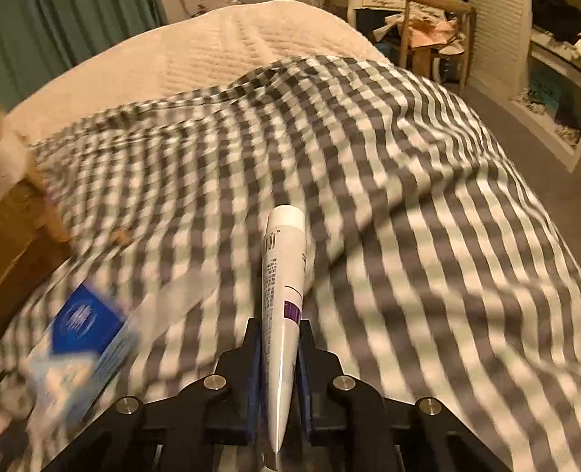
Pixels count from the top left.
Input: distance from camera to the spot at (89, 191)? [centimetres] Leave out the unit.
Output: 20.1
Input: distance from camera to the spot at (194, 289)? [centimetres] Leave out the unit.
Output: 14.7
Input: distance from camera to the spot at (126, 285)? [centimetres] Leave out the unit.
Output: 14.8
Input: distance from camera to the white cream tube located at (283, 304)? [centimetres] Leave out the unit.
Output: 10.8
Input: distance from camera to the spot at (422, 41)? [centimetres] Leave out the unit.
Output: 103.7
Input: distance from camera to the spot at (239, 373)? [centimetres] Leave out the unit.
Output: 7.9
